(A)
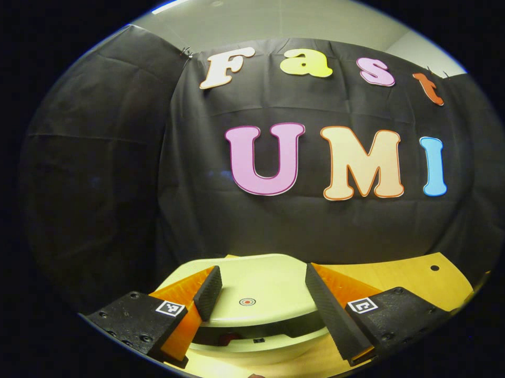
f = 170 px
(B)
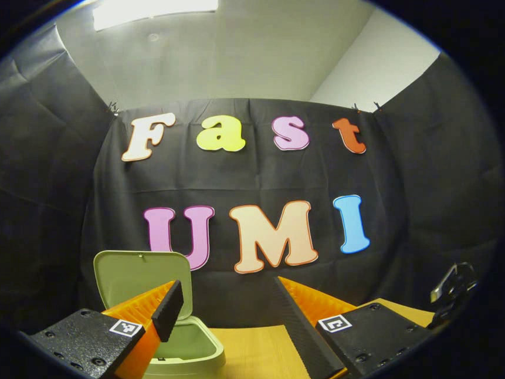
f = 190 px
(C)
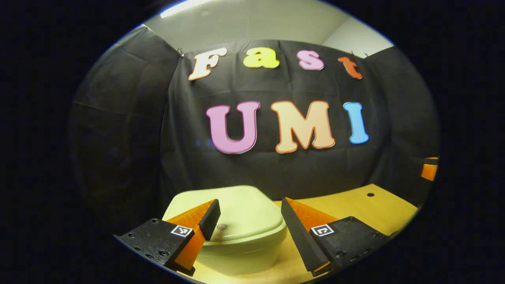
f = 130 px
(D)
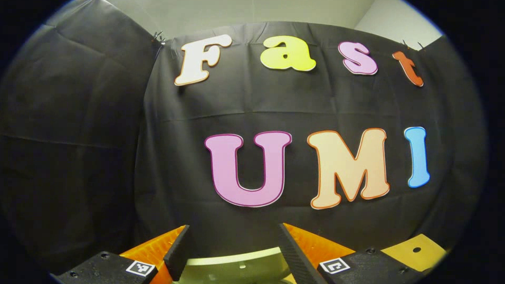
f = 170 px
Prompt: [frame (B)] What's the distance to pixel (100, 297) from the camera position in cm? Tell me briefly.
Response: Close to 47.8 centimetres.

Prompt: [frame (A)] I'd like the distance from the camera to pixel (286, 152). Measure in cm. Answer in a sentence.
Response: Its depth is about 58.1 centimetres.

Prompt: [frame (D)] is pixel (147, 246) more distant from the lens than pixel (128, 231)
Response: No

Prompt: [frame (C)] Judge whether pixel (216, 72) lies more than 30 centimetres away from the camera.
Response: Yes

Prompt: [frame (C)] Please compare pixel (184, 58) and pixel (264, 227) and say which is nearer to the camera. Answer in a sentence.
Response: It looks like pixel (264, 227) is nearer.

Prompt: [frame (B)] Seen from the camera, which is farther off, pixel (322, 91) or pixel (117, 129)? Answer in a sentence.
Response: My answer is pixel (322, 91).

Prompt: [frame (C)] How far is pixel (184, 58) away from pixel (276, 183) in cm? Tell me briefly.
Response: ~121.0 centimetres

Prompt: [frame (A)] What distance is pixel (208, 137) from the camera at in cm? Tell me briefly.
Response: 65.2 centimetres or so.

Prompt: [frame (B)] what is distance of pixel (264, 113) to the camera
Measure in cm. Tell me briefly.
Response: 91.5 centimetres, roughly.

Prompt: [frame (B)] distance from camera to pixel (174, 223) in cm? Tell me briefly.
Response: About 67.4 centimetres from the camera.

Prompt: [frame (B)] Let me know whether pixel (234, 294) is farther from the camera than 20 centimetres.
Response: Yes

